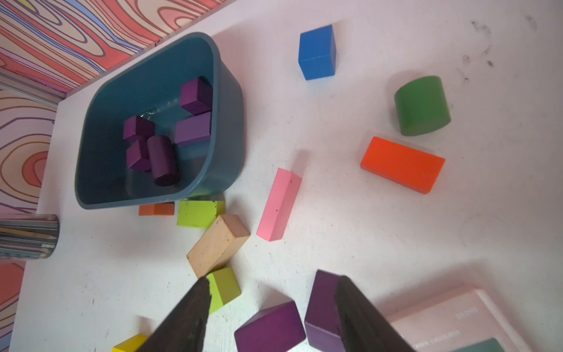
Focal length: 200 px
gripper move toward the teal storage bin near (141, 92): left by 0.19 m, up by 0.06 m and forward by 0.25 m
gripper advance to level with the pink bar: 0.09 m
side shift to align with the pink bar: right by 0.01 m
